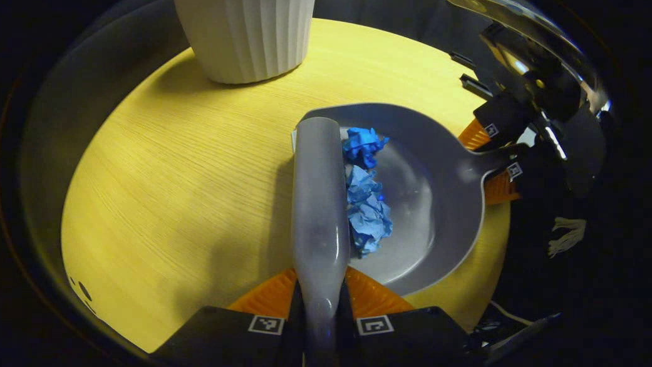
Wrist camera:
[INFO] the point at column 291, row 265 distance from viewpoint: 17 centimeters
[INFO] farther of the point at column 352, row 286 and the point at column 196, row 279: the point at column 196, row 279
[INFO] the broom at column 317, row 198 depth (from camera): 12 centimeters
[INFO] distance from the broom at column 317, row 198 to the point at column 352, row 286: 7 centimeters
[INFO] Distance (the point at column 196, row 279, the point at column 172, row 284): 4 centimeters
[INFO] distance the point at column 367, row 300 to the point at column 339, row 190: 8 centimeters
